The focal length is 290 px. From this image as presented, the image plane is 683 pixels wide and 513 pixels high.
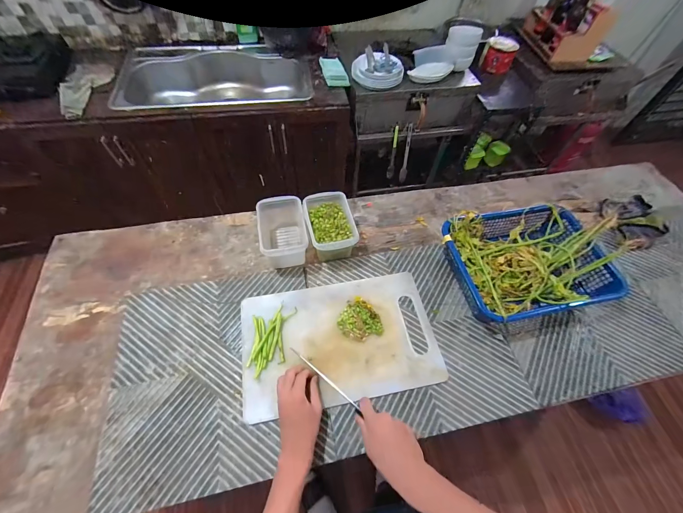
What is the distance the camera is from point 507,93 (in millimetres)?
1484

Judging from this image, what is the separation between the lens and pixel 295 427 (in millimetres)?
464

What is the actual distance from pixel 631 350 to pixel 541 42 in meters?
1.497

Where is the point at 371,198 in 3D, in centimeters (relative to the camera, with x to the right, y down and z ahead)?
(8.7, -16.6, 84.2)

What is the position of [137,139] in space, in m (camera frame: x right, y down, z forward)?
(-0.864, -0.494, 1.231)

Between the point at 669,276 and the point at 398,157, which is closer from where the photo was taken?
the point at 669,276

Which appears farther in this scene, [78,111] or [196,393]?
[78,111]

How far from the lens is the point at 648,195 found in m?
0.875

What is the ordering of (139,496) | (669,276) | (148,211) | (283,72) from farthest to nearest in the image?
(283,72), (148,211), (669,276), (139,496)

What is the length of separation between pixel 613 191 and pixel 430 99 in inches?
33.39

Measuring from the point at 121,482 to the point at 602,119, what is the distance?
2419 millimetres

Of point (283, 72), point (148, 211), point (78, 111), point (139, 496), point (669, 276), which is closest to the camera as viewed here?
point (139, 496)

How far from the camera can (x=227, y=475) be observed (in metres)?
0.490

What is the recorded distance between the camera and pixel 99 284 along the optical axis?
2.205ft

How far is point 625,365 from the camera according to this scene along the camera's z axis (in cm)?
61.0

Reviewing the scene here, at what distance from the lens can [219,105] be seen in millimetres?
1230

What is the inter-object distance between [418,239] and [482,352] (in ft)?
0.988

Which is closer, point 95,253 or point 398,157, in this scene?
point 95,253

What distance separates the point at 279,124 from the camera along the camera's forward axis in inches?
51.76

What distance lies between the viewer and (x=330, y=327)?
624mm

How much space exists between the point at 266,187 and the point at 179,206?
43.2 centimetres

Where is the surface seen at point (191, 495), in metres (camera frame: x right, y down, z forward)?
(-0.243, 0.388, 0.473)

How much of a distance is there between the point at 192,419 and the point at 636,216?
116.1cm
